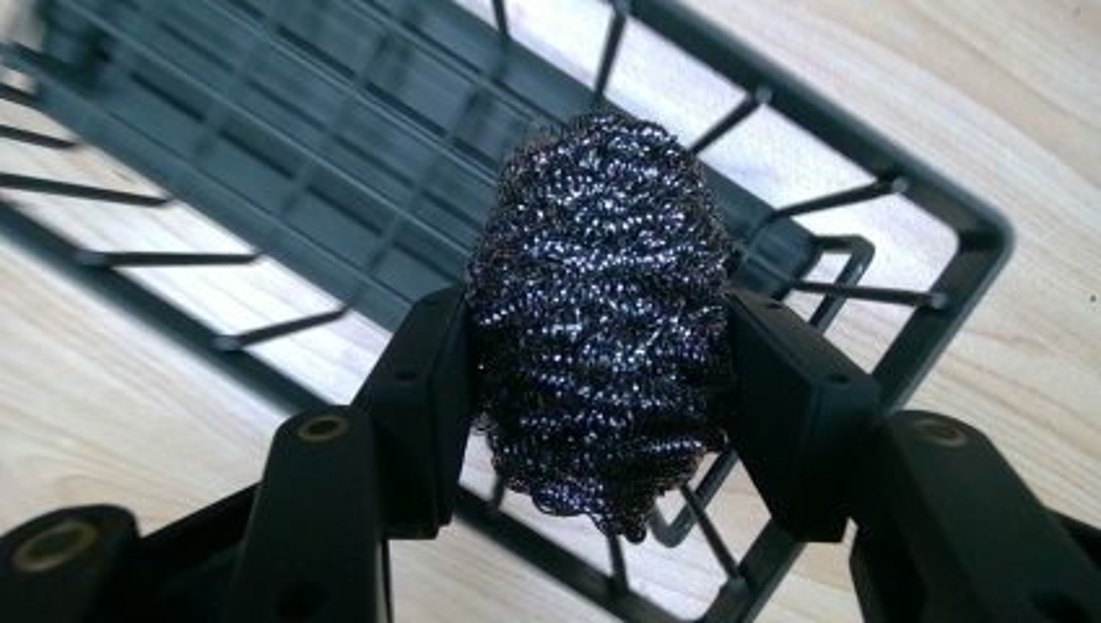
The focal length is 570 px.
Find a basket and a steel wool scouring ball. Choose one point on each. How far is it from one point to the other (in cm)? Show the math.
Basket: at (323, 120), depth ≈ 16.3 cm
Steel wool scouring ball: at (598, 286), depth ≈ 7.9 cm
Difference in the image plane ≈ 8.9 cm
Depth difference = 16.3 − 7.9 = 8.4 cm
Distance = √(difference in the image plane² + depth difference²) = √(8.9² + 8.4²) = 12.2 cm
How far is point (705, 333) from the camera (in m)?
0.082
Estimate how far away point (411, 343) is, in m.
0.080
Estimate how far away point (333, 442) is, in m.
0.065
